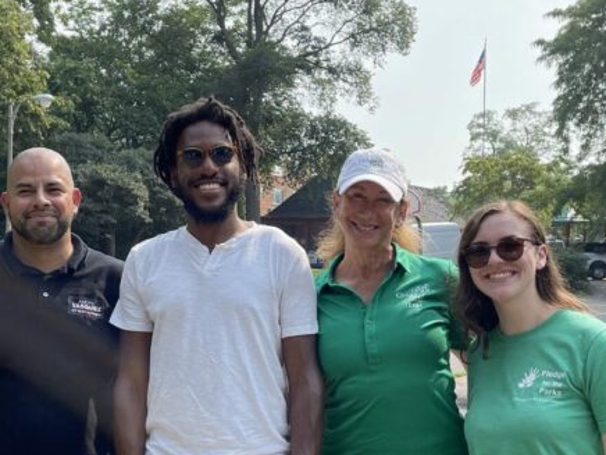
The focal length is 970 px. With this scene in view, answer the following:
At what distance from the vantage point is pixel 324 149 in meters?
47.9

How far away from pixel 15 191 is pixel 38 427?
0.69 meters

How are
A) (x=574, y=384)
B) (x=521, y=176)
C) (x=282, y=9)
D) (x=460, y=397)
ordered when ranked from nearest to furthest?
(x=574, y=384) → (x=460, y=397) → (x=521, y=176) → (x=282, y=9)

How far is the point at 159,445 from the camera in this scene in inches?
100

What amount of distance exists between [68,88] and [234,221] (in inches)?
1748

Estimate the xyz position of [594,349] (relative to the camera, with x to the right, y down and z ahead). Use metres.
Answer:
(0.68, 0.29, 2.31)

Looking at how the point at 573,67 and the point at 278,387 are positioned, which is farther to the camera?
the point at 573,67

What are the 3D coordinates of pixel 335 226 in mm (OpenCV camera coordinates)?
(95, -3, 2927)

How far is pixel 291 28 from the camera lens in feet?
166

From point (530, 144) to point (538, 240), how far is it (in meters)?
59.4

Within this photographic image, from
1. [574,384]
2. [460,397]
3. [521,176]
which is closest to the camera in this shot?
[574,384]

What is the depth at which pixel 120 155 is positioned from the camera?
42.0 m

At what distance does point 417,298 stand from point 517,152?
43.4 m

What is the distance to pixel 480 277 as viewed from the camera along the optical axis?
8.18ft

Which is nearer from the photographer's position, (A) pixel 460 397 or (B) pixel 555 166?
(A) pixel 460 397

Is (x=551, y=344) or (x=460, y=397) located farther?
(x=460, y=397)

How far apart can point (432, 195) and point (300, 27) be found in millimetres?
14362

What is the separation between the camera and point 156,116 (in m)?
46.1

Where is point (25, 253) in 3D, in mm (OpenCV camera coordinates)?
(-813, 77, 2809)

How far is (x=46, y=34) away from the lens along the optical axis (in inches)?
1910

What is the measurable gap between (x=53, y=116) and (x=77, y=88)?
2.93 meters

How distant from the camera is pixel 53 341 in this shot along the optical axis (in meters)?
2.72

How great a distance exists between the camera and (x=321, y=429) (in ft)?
8.59
